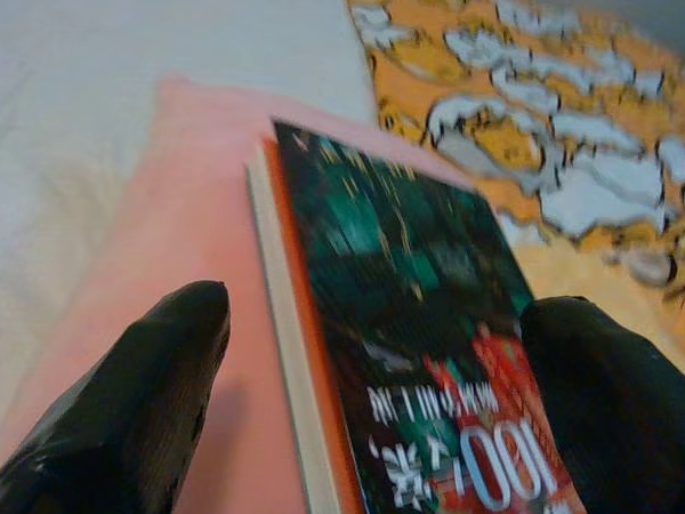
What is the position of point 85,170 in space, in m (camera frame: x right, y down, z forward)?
(-0.220, -0.073, 0.392)

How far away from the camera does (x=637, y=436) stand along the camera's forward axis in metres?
0.07

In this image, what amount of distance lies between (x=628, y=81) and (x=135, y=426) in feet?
3.25

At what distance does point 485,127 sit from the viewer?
57.6 cm

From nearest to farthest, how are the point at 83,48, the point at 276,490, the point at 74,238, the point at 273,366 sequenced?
the point at 276,490 → the point at 273,366 → the point at 74,238 → the point at 83,48

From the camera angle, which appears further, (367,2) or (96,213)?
(367,2)

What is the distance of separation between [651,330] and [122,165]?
1.492ft

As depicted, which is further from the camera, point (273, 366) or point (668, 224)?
point (668, 224)

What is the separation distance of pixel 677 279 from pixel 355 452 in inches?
15.00

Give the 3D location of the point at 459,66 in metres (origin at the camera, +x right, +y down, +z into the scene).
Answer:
(0.175, -0.284, 0.693)

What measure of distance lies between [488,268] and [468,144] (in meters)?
0.34

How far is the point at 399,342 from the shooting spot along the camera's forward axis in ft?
0.57

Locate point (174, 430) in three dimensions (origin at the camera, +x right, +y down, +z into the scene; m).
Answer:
(-0.027, 0.028, 0.073)

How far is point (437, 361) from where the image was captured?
0.17 meters

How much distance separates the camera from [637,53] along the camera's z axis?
37.45 inches

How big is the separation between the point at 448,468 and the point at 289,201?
0.390 ft

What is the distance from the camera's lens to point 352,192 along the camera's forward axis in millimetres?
218

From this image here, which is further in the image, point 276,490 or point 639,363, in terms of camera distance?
point 276,490

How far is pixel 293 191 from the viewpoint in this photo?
20.2 centimetres

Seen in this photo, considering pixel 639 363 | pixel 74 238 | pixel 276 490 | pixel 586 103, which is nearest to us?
pixel 639 363

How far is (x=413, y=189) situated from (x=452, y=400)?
0.12 metres

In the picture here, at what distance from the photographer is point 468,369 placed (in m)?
0.18

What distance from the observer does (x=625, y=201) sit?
53.1cm
